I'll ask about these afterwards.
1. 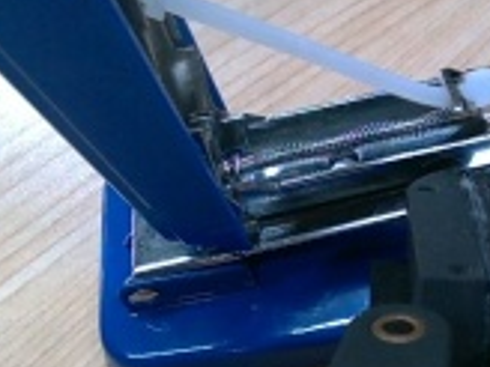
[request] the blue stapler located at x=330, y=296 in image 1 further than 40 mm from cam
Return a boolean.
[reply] True
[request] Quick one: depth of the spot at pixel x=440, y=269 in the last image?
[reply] Somewhere near 68 mm.
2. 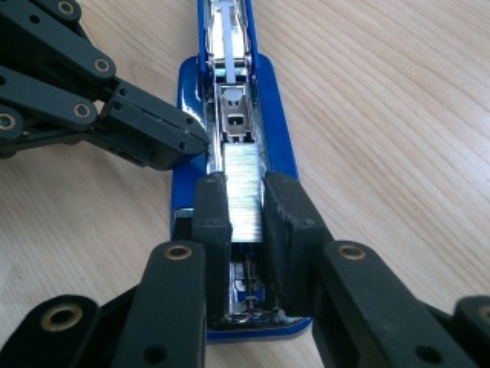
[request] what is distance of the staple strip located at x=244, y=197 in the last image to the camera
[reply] Approximately 97 mm.
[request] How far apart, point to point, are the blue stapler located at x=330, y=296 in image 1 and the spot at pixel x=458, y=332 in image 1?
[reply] Estimated: 42 mm.
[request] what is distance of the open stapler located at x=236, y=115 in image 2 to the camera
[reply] Looks like 132 mm.
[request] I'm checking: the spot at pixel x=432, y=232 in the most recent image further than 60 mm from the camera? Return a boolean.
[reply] True
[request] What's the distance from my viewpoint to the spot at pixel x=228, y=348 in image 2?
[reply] Roughly 128 mm from the viewpoint.
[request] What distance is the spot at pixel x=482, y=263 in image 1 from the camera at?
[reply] The camera is 68 mm from the spot at pixel x=482, y=263 in image 1.
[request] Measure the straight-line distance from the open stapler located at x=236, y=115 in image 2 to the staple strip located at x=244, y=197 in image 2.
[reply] Somewhere around 47 mm.
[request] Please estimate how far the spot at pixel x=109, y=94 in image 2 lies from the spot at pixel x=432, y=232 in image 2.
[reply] 146 mm or so.
